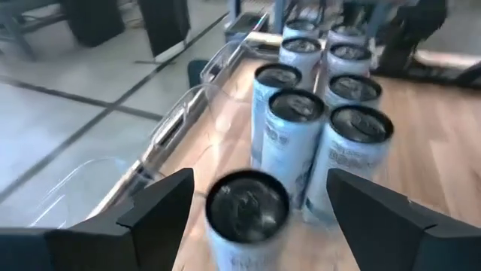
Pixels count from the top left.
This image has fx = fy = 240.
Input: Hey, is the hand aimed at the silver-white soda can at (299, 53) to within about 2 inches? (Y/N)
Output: N
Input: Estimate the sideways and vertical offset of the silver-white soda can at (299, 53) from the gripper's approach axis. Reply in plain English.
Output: To line the gripper up with the silver-white soda can at (299, 53) in its own frame, it should move 2.5 inches right and 2.0 inches up.
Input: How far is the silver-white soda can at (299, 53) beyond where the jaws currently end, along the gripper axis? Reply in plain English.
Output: The axial distance from the jaws to the silver-white soda can at (299, 53) is 9.3 inches.
